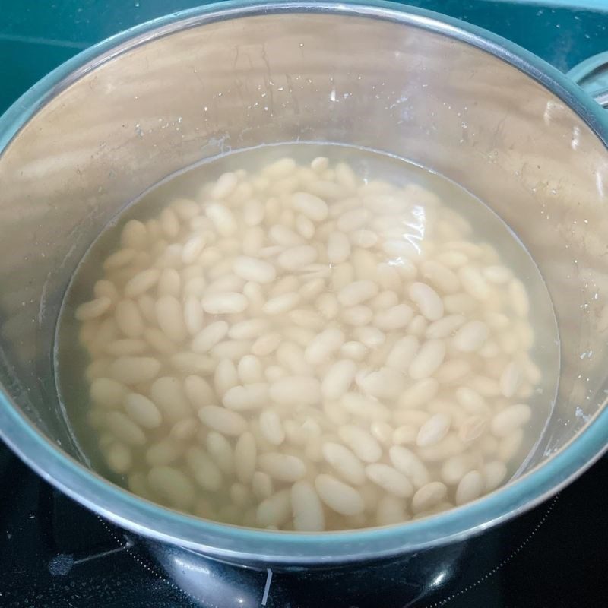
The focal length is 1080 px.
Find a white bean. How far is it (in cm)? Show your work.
Pixel: (339, 495)
Edges: (315, 479), (362, 511)
Apparent span = √((362 - 315)² + (511 - 479)²) = 57 px
Physical span ≈ 1.7 cm
Depth = focal length × physical span / apparent span = 1080 × 1.7 / 57 = 32.2 cm
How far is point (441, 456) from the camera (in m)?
0.34
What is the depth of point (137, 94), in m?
0.38
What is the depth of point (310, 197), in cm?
40.5
